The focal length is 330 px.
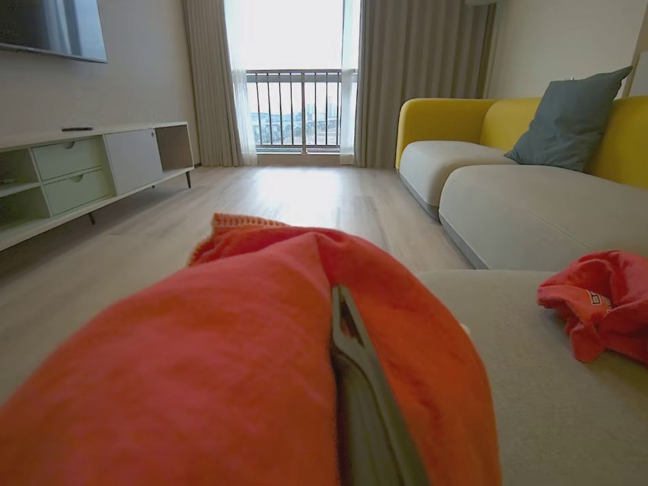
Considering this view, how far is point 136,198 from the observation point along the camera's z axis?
93.46 inches

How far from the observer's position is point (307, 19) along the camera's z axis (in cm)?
322.2

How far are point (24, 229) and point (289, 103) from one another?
2.826 meters

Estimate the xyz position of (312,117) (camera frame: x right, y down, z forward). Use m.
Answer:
(-0.120, -1.352, 3.611)

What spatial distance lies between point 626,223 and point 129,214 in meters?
2.282

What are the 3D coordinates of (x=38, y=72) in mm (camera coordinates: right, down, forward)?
(-1445, -863, 1616)

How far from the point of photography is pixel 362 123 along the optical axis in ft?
11.281

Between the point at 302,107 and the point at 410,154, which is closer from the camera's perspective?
the point at 410,154

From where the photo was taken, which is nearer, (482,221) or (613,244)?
(613,244)

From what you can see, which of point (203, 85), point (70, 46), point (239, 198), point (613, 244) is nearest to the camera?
point (613, 244)

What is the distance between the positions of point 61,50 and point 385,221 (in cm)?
191.0

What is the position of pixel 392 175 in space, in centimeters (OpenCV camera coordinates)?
(61.5, -60.9, 301.8)

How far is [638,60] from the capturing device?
150.5 centimetres

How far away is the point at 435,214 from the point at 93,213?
6.759 ft

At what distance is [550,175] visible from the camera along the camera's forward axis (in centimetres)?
122.2

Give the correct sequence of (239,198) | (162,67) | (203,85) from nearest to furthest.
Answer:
(239,198), (162,67), (203,85)

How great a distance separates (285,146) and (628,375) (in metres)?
3.702

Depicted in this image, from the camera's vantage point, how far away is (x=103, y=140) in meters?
1.635

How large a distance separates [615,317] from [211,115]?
368.3 cm

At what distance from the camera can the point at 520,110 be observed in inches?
78.20

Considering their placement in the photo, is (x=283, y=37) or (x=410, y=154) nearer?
(x=410, y=154)

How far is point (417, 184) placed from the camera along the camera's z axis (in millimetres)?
2086

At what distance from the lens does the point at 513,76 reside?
2.701 m
